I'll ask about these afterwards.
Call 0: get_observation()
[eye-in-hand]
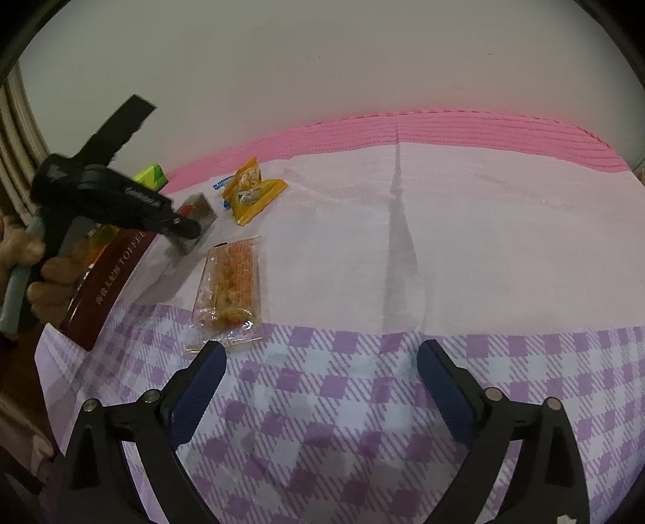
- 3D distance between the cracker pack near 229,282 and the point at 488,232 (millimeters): 187
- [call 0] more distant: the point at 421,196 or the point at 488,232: point at 421,196
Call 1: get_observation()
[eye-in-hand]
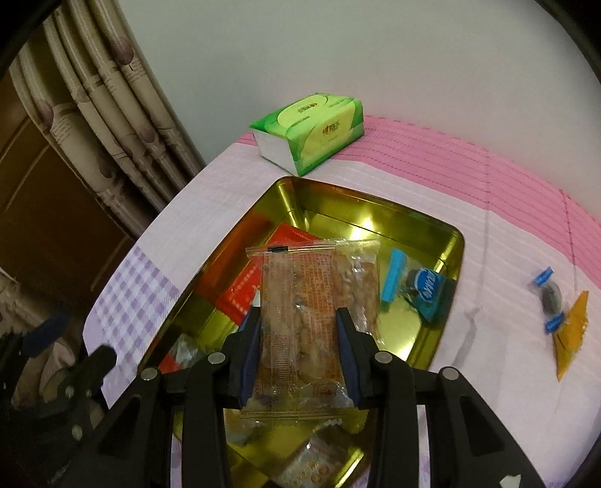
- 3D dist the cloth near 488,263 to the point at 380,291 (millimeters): 117
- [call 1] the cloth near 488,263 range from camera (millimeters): 167
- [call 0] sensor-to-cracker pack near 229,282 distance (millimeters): 162
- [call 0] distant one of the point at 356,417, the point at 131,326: point at 131,326
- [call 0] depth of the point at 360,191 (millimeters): 215
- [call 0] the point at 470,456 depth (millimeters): 41
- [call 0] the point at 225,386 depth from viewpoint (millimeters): 129
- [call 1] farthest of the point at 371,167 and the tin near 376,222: point at 371,167
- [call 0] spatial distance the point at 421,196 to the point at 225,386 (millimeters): 202
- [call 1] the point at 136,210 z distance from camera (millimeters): 734
